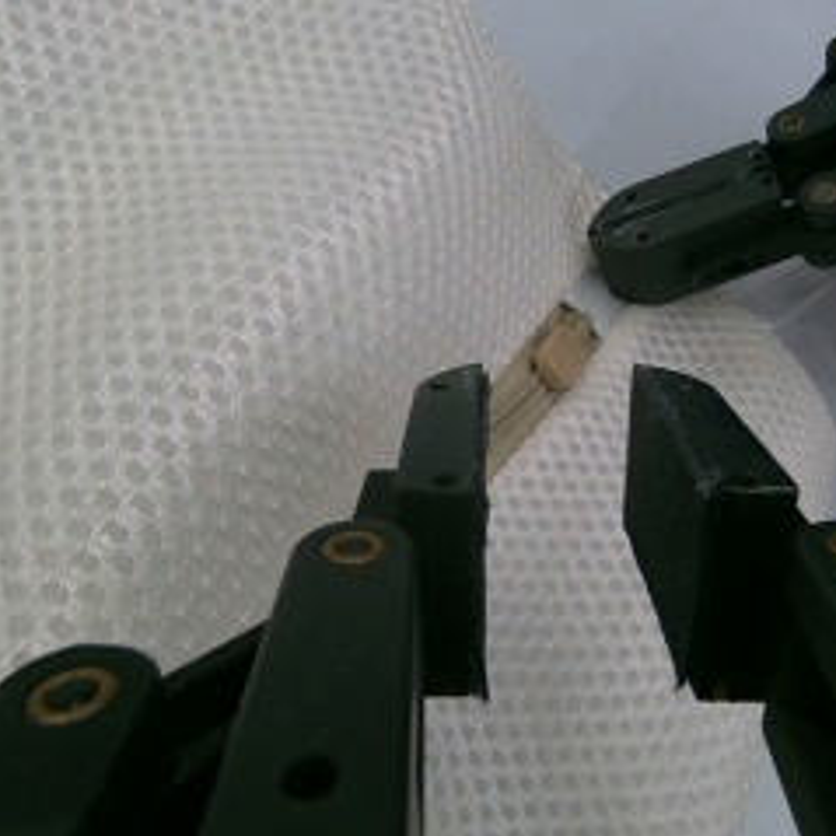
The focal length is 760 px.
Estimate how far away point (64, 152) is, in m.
0.13
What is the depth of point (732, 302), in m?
0.18
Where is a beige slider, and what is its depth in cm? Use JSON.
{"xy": [557, 351], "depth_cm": 16.0}
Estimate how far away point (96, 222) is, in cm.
12.8
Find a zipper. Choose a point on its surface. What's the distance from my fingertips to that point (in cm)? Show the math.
Where the fingertips would meet: at (550, 433), depth: about 11.2 cm
Zipper: at (522, 400), depth: about 15.7 cm
Ahead = object depth - fingertip depth = 15.7 - 11.2 = 4.5 cm
Right of the fingertips: about -0.2 cm
Down from the fingertips: about -0.6 cm
Total distance = sqrt(ahead^2 + right^2 + down^2) = sqrt(4.5^2 + (-0.2)^2 + (-0.6)^2) = 4.5 cm
